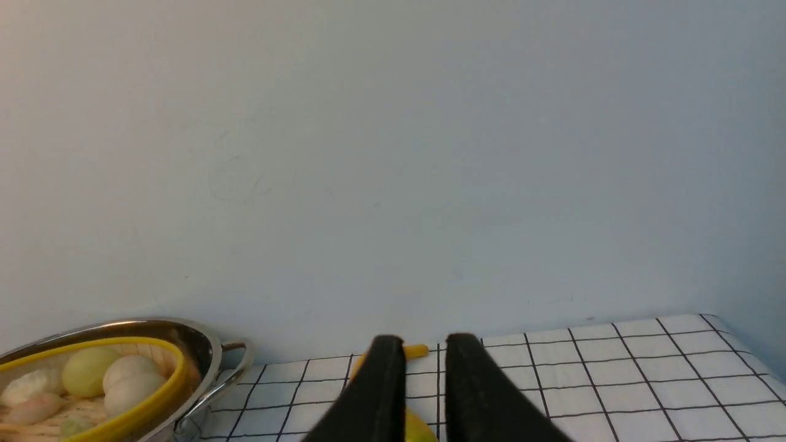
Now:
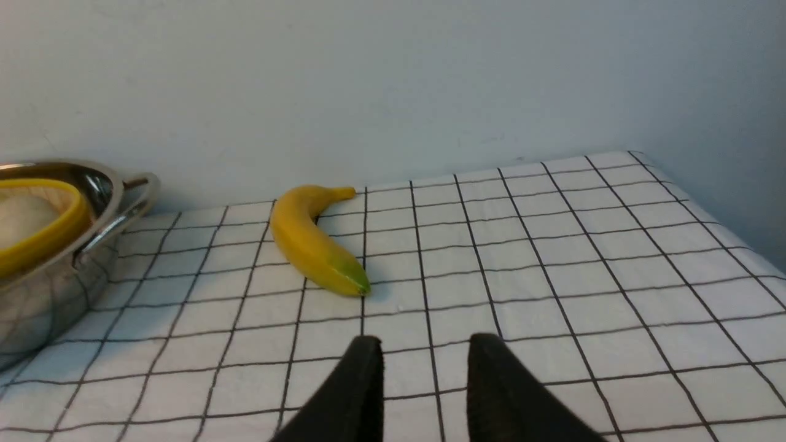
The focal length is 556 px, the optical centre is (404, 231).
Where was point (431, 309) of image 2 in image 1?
out of view
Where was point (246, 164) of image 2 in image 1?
[328, 322]
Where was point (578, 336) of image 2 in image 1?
out of view
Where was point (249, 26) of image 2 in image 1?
[339, 204]
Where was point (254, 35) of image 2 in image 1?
[343, 212]
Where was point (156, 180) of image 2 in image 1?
[251, 345]
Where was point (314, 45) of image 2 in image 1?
[395, 219]
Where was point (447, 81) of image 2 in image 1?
[516, 248]
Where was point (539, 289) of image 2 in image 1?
out of view
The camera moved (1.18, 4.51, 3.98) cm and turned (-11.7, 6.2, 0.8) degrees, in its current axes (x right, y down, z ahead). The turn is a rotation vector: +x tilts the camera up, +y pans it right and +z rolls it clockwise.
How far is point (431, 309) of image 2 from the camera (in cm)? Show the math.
Match in image 1: out of view, so can't triangulate
Depth by eye ≈ 41.5 cm
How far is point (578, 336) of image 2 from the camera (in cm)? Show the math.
Match in image 1: out of view, so can't triangulate
Depth by eye ≈ 37.5 cm
